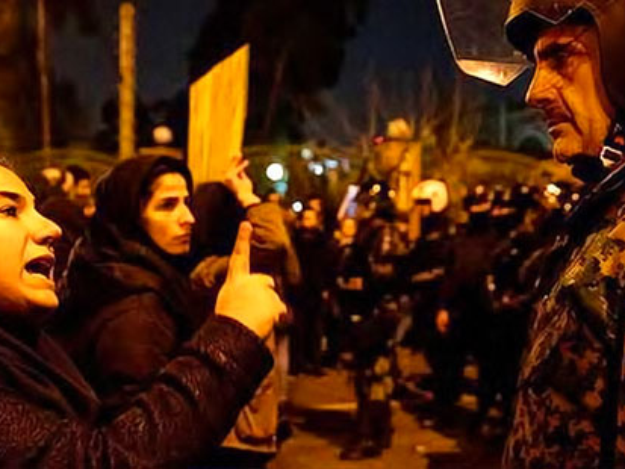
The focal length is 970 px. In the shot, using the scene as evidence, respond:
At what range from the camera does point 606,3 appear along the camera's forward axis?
2013 millimetres

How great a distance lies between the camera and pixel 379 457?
24.9 feet

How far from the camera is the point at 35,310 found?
6.89ft

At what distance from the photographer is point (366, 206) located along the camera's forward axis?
10.6m

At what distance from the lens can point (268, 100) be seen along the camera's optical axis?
29072mm

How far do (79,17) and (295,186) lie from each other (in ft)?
22.7

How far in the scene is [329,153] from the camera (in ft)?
86.2

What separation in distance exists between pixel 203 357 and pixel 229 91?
2.74 m

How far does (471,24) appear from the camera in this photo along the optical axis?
266cm

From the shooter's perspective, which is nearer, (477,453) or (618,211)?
(618,211)

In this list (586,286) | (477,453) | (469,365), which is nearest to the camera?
(586,286)

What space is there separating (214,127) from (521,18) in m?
2.63

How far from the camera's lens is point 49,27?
24.7 meters

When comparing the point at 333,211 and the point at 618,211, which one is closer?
the point at 618,211

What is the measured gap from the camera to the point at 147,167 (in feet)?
12.6

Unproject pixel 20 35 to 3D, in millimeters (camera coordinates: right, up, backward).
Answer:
(-7674, 5230, -25539)

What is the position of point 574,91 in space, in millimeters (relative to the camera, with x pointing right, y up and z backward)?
(575, 314, -2127)

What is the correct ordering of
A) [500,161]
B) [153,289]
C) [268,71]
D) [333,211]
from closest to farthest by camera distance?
[153,289], [333,211], [500,161], [268,71]

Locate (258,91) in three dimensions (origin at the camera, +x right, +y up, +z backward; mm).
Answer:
(-1631, 4284, -29059)

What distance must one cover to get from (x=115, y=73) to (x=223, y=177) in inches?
631

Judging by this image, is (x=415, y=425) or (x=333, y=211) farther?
(x=333, y=211)

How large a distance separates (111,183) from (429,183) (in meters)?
7.37

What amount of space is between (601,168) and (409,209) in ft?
37.2
